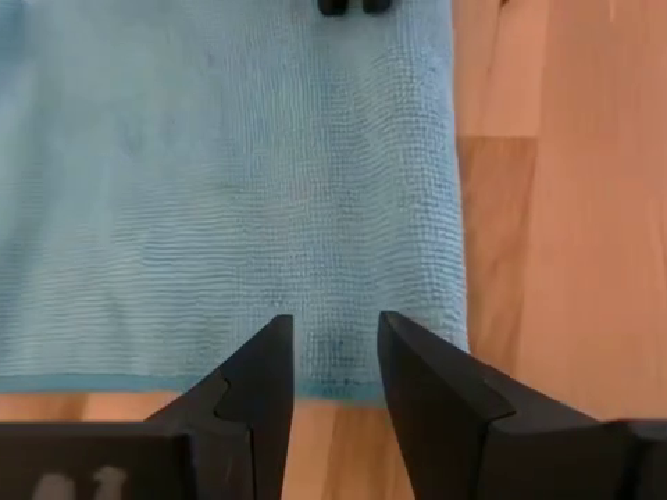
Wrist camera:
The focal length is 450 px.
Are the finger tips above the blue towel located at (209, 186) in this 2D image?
no
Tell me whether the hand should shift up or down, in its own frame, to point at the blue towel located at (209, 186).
up
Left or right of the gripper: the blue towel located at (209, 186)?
left
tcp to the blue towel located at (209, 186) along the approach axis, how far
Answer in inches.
2 inches
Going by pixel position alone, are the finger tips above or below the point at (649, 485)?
above
